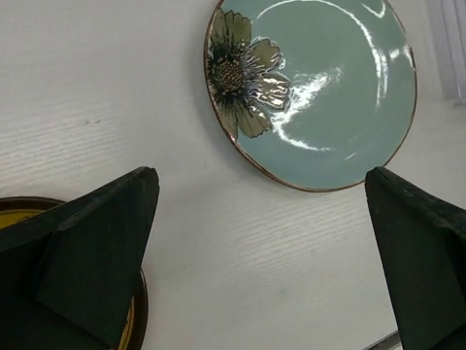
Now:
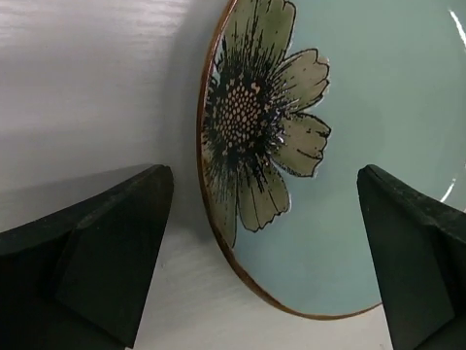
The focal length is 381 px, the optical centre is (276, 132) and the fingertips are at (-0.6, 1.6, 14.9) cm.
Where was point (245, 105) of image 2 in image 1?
[231, 71]
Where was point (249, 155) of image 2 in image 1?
[240, 97]
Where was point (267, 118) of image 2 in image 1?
[246, 78]
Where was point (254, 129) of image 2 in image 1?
[240, 84]
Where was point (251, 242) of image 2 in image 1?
[250, 143]
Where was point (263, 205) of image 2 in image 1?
[254, 124]
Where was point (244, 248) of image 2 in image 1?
[246, 145]
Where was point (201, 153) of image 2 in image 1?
[209, 89]
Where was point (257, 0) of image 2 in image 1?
[225, 18]
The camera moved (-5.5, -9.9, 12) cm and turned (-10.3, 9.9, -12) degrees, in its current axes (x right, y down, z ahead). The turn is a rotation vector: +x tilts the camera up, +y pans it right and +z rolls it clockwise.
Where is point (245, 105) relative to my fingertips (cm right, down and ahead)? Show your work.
Match in image 1: (231, 71)
Lens distortion: small
Without the rotation = (231, 71) rotated by (10.3, -9.9, 12) degrees = (181, -21)
Parallax in y = -21 - 105 = -126 px
Pixels from centre = -21 - 132 = -153 px
Depth = (focal length · move down - pixels from centre · move ahead) / parallax = (381 · (-9.9) - (-153) · 12) / (-126) = (-3771.9 - (-1836)) / (-126) = -1935.9 / (-126) = 15.4 cm
Right of the camera = (x - centre x) · depth / focal length = (245 - 276) · 15.4 / 381 = -1.3 cm
Down from the camera = (y - centre y) · depth / focal length = (105 - 132) · 15.4 / 381 = -1.1 cm
From the fingertips = (right, down, depth) - fingertips = (-1.3, -1.1, 15.4) - (-0.6, 1.6, 14.9) = (-0.7, -2.7, 0.5) cm
Between the fingers? no
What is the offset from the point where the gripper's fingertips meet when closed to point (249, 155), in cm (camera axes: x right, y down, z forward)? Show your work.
Match in image 1: (240, 97)
Lens distortion: small
Without the rotation = (240, 97) rotated by (10.3, -9.9, 12) degrees = (186, 10)
Parallax in y = 10 - 155 = -145 px
Pixels from centre = 10 - 132 = -122 px
Depth = (focal length · move down - pixels from centre · move ahead) / parallax = (381 · (-9.9) - (-122) · 12) / (-145) = (-3771.9 - (-1464)) / (-145) = -2307.9 / (-145) = 15.9 cm
Right of the camera = (x - centre x) · depth / focal length = (249 - 276) · 15.9 / 381 = -1.1 cm
Down from the camera = (y - centre y) · depth / focal length = (155 - 132) · 15.9 / 381 = 1.0 cm
From the fingertips = (right, down, depth) - fingertips = (-1.1, 1.0, 15.9) - (-0.6, 1.6, 14.9) = (-0.5, -0.6, 1.0) cm
Between the fingers? maybe
